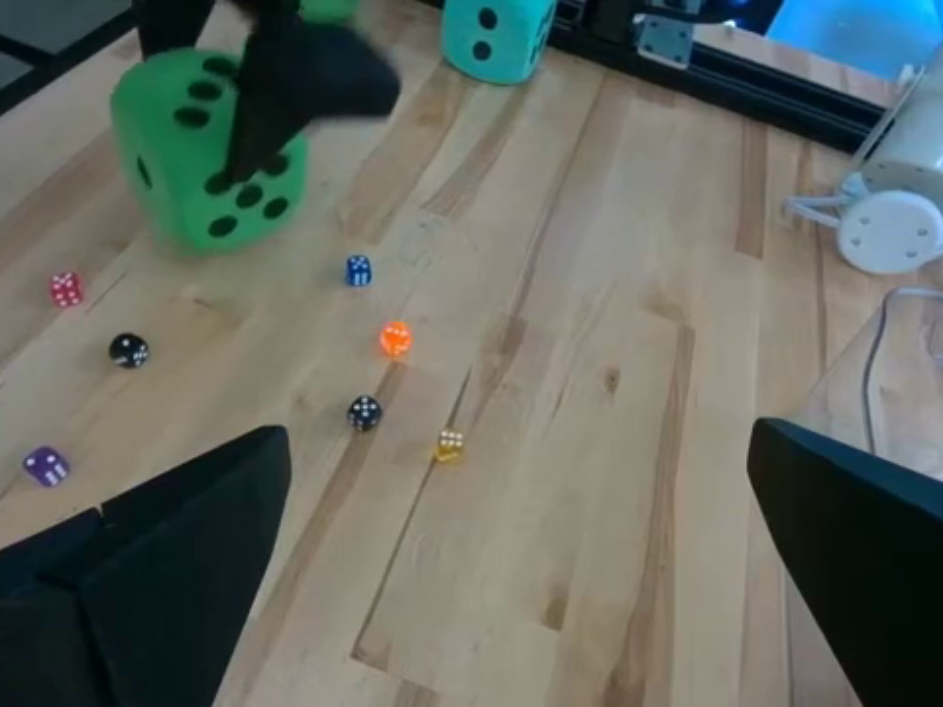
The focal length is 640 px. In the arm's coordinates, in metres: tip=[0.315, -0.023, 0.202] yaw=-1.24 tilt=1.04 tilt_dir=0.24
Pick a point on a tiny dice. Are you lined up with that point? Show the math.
Tiny dice: at (65, 283)
Where the gripper would land, going straight down: (422, 699)
Error right in the picture ≈ -0.208 m
Error up in the picture ≈ 0.192 m
Picture right, in the arm's axes = (cos(yaw), sin(yaw)) = (cos(-1.24), sin(-1.24)) = (0.325, -0.946)
Picture up, in the arm's axes = (-sin(yaw), cos(yaw)) = (0.946, 0.325)
Move = error right × picture right + error up × picture up = -0.208 × (0.325, -0.946) + 0.192 × (0.946, 0.325) = (0.114, 0.259) m
New position = tip + move = (0.315, -0.023) + (0.114, 0.259) = (0.429, 0.236) m
Distance to move = √(0.114² + 0.259²) = 0.283 m
Lined up (within 0.02 m)? 0.283 ≥ 0.02, so no
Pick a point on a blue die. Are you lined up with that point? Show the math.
Blue die: at (356, 264)
Where the gripper would land, going straight down: (422, 699)
Error right in the picture ≈ -0.055 m
Error up in the picture ≈ 0.235 m
Picture right, in the arm's axes = (cos(yaw), sin(yaw)) = (cos(-1.24), sin(-1.24)) = (0.325, -0.946)
Picture up, in the arm's axes = (-sin(yaw), cos(yaw)) = (0.946, 0.325)
Move = error right × picture right + error up × picture up = -0.055 × (0.325, -0.946) + 0.235 × (0.946, 0.325) = (0.204, 0.128) m
New position = tip + move = (0.315, -0.023) + (0.204, 0.128) = (0.519, 0.105) m
Distance to move = √(0.204² + 0.128²) = 0.241 m
Lined up (within 0.02 m)? 0.241 ≥ 0.02, so no
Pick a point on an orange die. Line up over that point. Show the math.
Orange die: at (395, 334)
Where the gripper would land, going straight down: (422, 699)
Error right in the picture ≈ -0.027 m
Error up in the picture ≈ 0.186 m
Picture right, in the arm's axes = (cos(yaw), sin(yaw)) = (cos(-1.24), sin(-1.24)) = (0.325, -0.946)
Picture up, in the arm's axes = (-sin(yaw), cos(yaw)) = (0.946, 0.325)
Move = error right × picture right + error up × picture up = -0.027 × (0.325, -0.946) + 0.186 × (0.946, 0.325) = (0.167, 0.086) m
New position = tip + move = (0.315, -0.023) + (0.167, 0.086) = (0.482, 0.063) m
Distance to move = √(0.167² + 0.086²) = 0.188 m
Lined up before the move (within 0.02 m)? 0.188 ≥ 0.02, so no
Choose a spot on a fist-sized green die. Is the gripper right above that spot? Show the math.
Fist-sized green die: at (173, 99)
Where the gripper would land, going straight down: (422, 699)
Error right in the picture ≈ -0.147 m
Error up in the picture ≈ 0.241 m
Picture right, in the arm's axes = (cos(yaw), sin(yaw)) = (cos(-1.24), sin(-1.24)) = (0.325, -0.946)
Picture up, in the arm's axes = (-sin(yaw), cos(yaw)) = (0.946, 0.325)
Move = error right × picture right + error up × picture up = -0.147 × (0.325, -0.946) + 0.241 × (0.946, 0.325) = (0.180, 0.217) m
New position = tip + move = (0.315, -0.023) + (0.180, 0.217) = (0.495, 0.194) m
Distance to move = √(0.180² + 0.217²) = 0.282 m
Lined up (within 0.02 m)? 0.282 ≥ 0.02, so no
